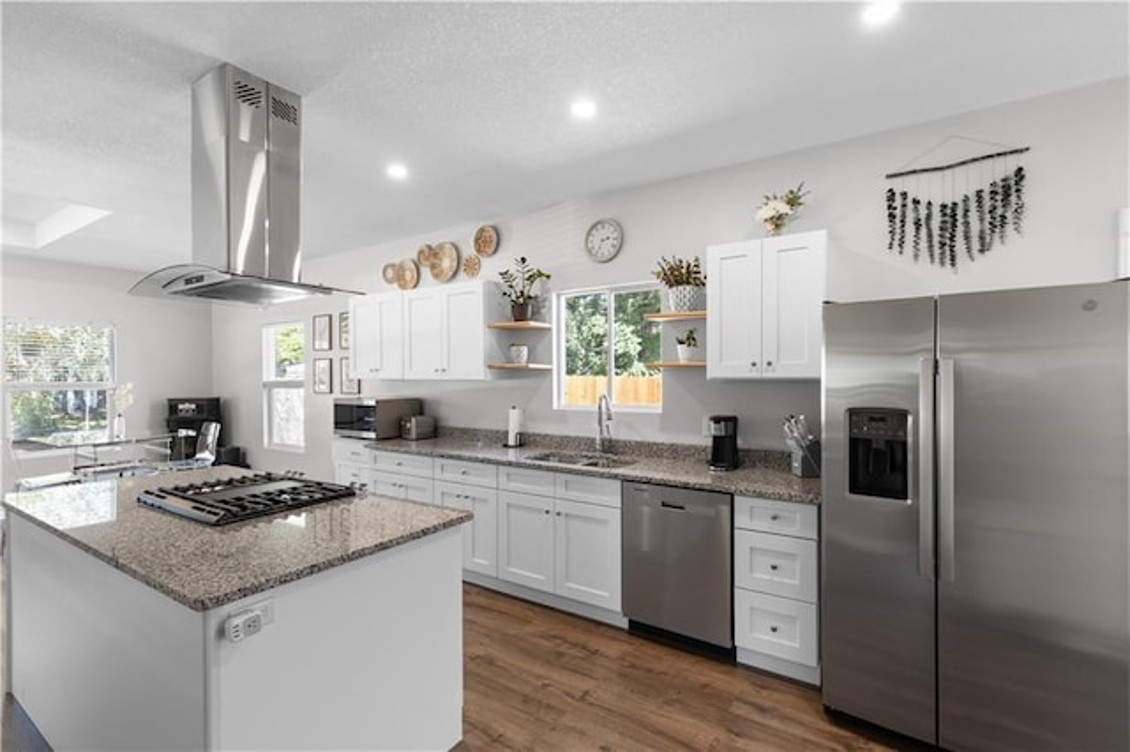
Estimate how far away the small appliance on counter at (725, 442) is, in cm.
302.1
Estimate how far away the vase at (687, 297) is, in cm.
319.9
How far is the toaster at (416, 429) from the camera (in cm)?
448.4
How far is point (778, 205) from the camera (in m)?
2.955
